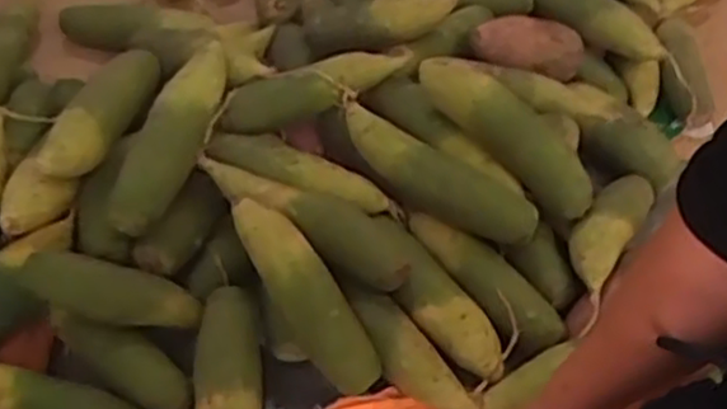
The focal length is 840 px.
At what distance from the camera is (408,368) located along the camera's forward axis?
75.2 centimetres

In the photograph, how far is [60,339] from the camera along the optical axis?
2.606ft

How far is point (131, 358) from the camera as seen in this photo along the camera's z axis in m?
0.757

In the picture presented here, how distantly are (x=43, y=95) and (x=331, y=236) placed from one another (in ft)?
1.325

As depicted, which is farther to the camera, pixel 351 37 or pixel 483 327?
pixel 351 37

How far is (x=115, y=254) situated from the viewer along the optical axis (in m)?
0.805

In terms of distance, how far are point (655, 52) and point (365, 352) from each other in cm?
52.0

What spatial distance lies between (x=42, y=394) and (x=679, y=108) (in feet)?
2.613

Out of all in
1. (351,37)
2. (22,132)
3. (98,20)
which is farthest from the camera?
(98,20)

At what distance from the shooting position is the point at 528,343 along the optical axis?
2.545 ft

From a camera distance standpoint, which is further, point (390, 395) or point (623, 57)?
point (623, 57)

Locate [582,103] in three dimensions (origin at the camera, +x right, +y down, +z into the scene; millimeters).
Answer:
(250, -114, 969)

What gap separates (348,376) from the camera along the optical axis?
0.756 meters

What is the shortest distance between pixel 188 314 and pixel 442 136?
1.039 feet

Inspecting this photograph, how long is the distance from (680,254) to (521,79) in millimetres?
551

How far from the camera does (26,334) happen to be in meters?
0.808

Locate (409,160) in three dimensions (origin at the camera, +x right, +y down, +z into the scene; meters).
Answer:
(0.048, -0.043, 0.864)

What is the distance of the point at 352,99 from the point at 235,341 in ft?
0.960

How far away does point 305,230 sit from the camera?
0.803 metres

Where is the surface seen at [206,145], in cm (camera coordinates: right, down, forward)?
(-15.8, -5.8, 85.7)

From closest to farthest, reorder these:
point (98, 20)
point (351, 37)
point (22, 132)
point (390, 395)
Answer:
1. point (390, 395)
2. point (22, 132)
3. point (351, 37)
4. point (98, 20)

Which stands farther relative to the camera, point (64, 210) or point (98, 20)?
point (98, 20)

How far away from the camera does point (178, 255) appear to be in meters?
0.815
